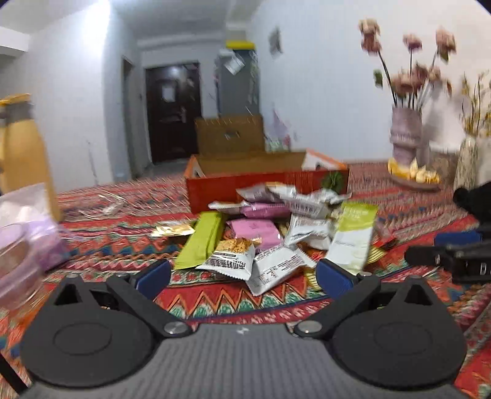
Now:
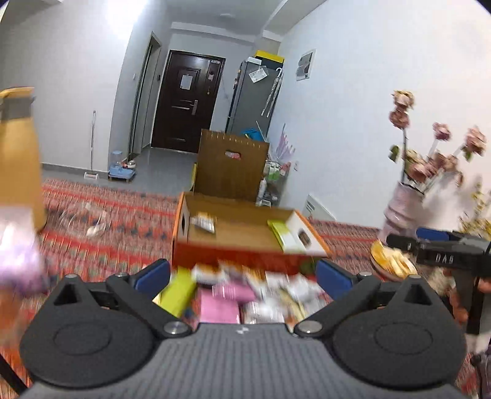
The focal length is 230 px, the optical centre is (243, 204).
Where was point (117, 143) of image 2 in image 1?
[118, 166]
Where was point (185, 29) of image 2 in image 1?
[152, 44]
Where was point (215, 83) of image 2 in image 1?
[197, 88]
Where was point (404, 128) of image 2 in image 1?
[378, 51]
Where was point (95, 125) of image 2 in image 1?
[92, 154]
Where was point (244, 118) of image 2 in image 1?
[233, 109]
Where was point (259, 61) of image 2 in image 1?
[232, 53]
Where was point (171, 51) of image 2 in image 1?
[145, 69]
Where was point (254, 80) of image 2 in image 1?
[233, 72]
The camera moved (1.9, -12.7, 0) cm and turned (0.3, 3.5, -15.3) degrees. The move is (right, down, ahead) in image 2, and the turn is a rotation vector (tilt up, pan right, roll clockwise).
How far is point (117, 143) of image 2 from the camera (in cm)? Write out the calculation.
Same point in image 1: (118, 166)
Lens distortion: too large to triangulate
Depth ≈ 263.6 cm
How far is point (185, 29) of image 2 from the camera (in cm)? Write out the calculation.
Same point in image 1: (152, 44)
Lens distortion: too large to triangulate
Depth ≈ 341.4 cm
